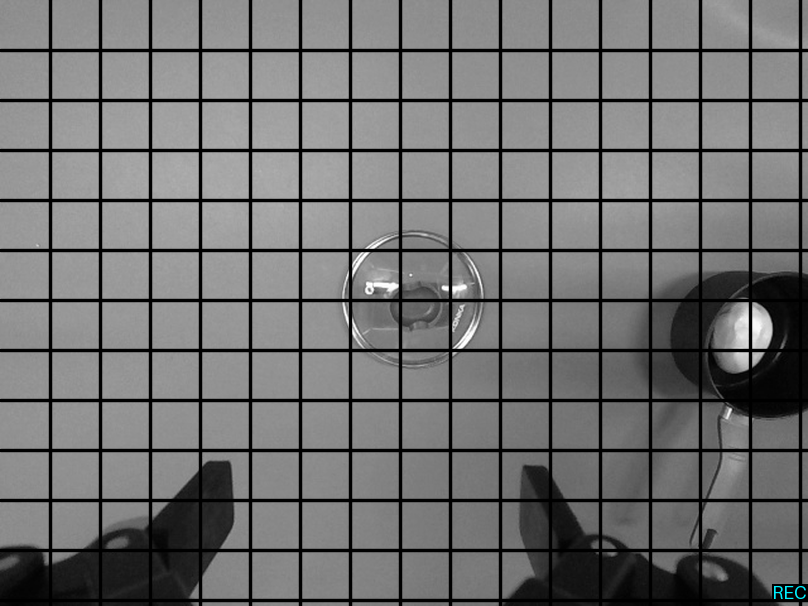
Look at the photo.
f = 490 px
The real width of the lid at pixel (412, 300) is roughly 173 mm.
